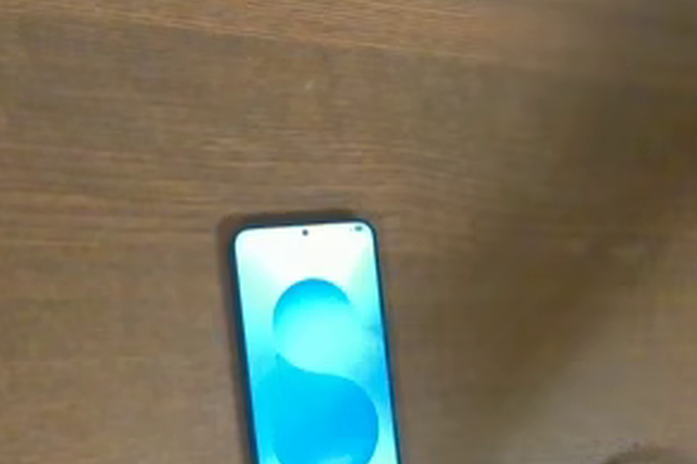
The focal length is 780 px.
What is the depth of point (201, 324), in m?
0.372
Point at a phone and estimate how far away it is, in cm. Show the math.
Position in the image: (305, 262)
Edge pixels: (247, 391), (389, 375)
Span in pixels = √((389 - 247)² + (391 - 375)²) = 143 px
True span ≈ 7.3 cm
Distance = focal length × true span / span in pixels = 780 × 7.3 / 143 = 39.8 cm
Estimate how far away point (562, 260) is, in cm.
44.8
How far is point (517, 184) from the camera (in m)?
0.439
